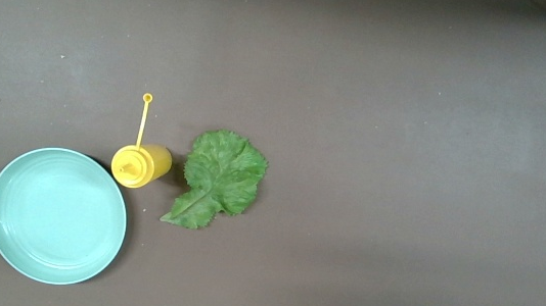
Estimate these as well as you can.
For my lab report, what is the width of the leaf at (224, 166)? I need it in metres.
0.107 m.

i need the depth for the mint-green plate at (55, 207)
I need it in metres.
0.575 m.

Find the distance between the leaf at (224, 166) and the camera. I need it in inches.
22.2 in.

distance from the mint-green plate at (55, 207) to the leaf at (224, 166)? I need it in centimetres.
25.4 cm.

